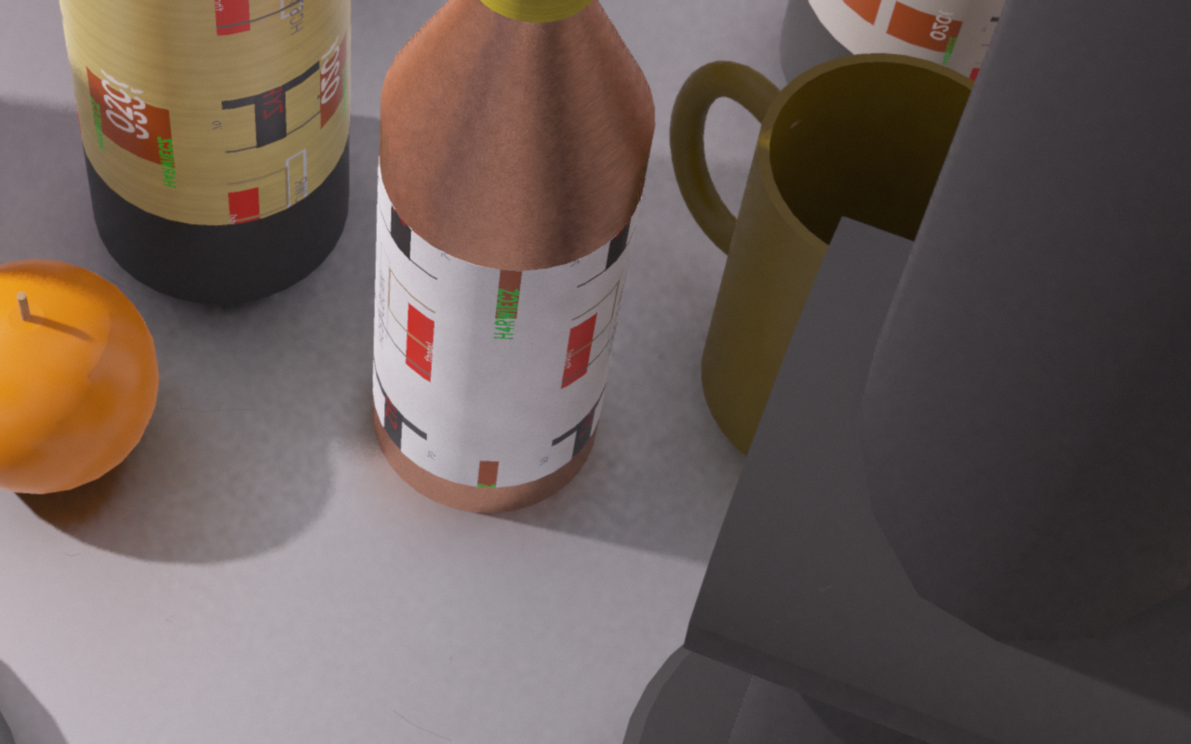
What's the camera's distance to the point at (366,314)? A rough figure will do.
=> around 66 centimetres
Tell me the distance from the viewpoint to the point at (87,2). A rough figure will do.
=> around 56 centimetres
Quick one: depth of the point at (569,377)? A rough figure will do.
=> around 58 centimetres
For this image, determine the depth of the point at (373,433). A rough figure will do.
=> around 64 centimetres
i need the depth for the point at (905,117)
A rough figure will do.
=> around 61 centimetres
For the log: distance between the point at (537,394) and the point at (569,377)? A rough figure will do.
=> around 1 centimetre
Distance of the point at (537,394) from the lens? A rough figure will do.
=> around 58 centimetres
